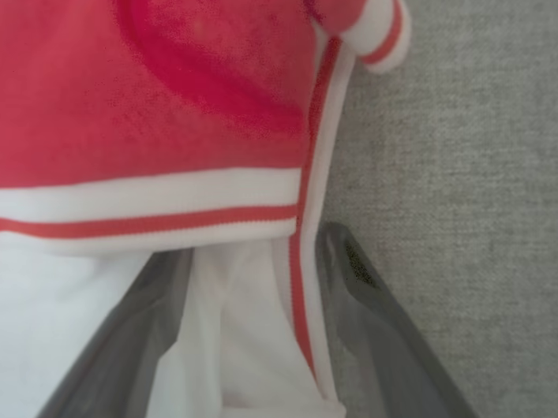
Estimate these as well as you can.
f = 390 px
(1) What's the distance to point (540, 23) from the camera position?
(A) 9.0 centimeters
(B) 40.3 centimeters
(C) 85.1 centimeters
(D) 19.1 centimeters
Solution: A
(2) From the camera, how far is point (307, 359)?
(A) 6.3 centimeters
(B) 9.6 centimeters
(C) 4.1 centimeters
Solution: B
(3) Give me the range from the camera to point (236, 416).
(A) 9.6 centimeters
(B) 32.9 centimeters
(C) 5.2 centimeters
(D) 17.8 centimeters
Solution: A
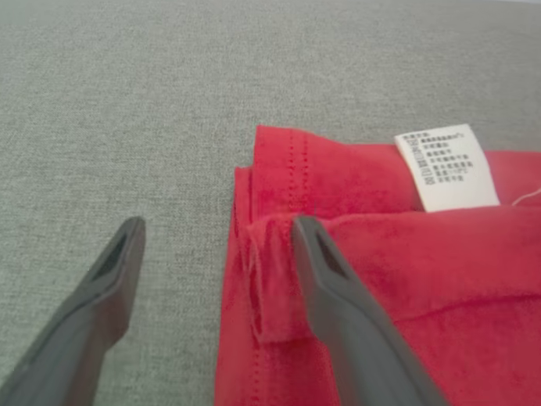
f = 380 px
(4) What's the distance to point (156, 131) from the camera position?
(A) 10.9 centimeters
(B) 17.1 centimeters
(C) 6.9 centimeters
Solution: B
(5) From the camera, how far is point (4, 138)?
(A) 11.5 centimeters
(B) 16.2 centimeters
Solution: B
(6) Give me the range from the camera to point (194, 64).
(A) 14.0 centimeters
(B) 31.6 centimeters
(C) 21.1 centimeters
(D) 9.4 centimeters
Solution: C
